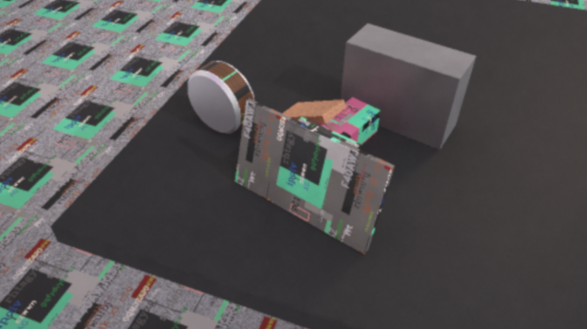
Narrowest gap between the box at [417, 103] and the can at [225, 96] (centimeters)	11.5cm
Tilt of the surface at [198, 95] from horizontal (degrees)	90°
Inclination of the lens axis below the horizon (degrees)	44°
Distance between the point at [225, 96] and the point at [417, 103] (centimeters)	22.3cm
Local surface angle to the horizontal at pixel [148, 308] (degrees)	0°
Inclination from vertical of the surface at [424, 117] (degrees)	0°
